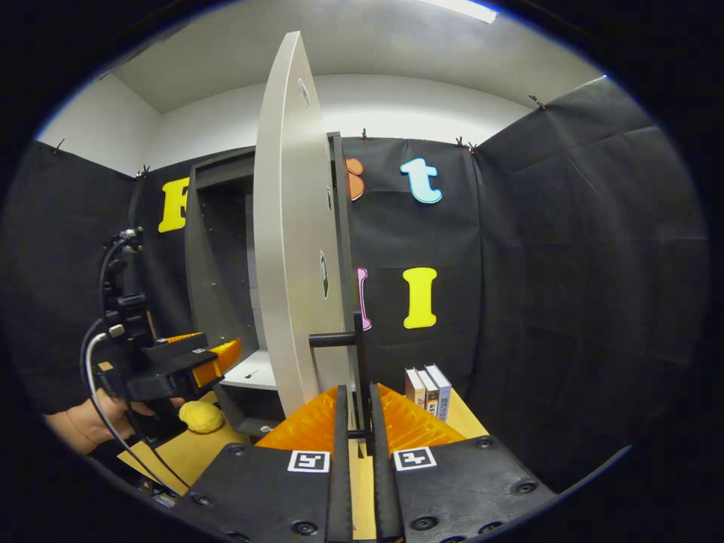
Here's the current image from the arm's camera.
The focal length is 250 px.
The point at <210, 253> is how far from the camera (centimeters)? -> Around 52.5 centimeters.
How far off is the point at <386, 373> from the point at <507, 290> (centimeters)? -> Around 64.9 centimeters.
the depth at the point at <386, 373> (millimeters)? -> Around 974 millimeters.
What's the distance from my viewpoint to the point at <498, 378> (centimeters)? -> Around 81.5 centimeters.
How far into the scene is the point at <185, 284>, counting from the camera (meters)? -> Around 0.784 meters.
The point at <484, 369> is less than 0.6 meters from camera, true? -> No.
